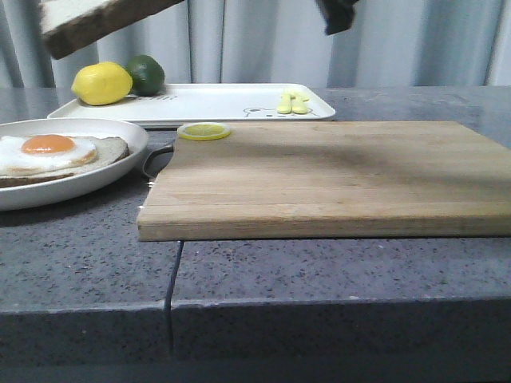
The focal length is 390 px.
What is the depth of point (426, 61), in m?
0.878
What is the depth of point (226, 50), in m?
0.770
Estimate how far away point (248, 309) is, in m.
0.208
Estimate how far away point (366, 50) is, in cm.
84.7
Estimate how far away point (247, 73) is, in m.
0.819
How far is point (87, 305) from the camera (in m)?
0.202
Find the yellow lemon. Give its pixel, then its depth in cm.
(101, 84), 58.6 cm
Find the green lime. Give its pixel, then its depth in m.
(148, 73), 0.650 m
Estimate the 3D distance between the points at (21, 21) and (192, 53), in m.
0.325
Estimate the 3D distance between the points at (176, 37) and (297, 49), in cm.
24.4
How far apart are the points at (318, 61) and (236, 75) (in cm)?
16.8
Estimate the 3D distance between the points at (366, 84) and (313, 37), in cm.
16.9
